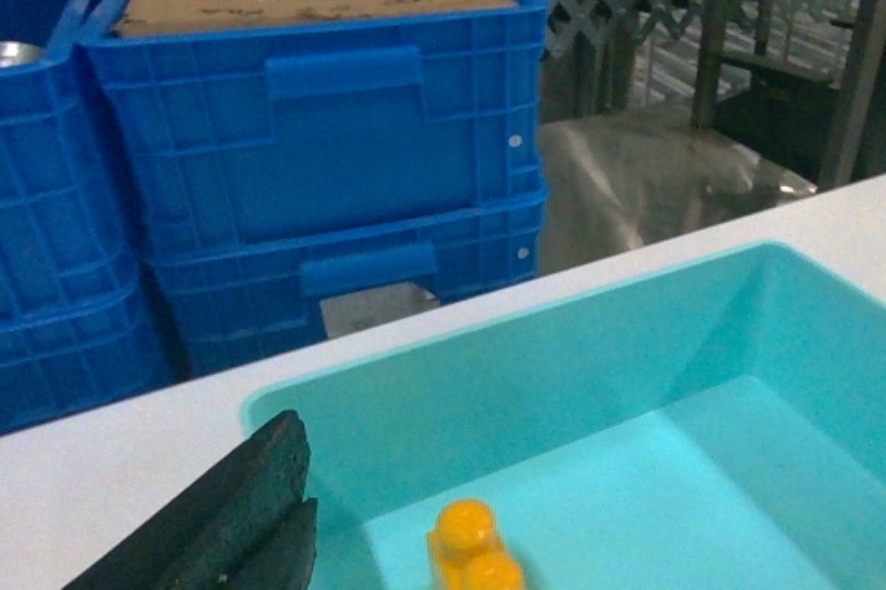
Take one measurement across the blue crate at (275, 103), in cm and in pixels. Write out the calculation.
True size ~ 29.2 cm
Opposite edges: (119, 127), (537, 65)
Apparent size = sqrt((537 - 119)**2 + (127 - 65)**2) = 423 px
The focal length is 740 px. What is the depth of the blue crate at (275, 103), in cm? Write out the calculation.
Distance from the camera = focal length * true size / apparent size = 740 * 29.2 / 423 = 51.1 cm
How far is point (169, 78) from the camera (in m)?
0.47
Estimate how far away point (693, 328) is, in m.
0.44
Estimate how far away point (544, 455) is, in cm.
42.1
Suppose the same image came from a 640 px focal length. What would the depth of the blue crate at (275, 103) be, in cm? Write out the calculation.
Distance from the camera = focal length * true size / apparent size = 640 * 29.2 / 423 = 44.2 cm
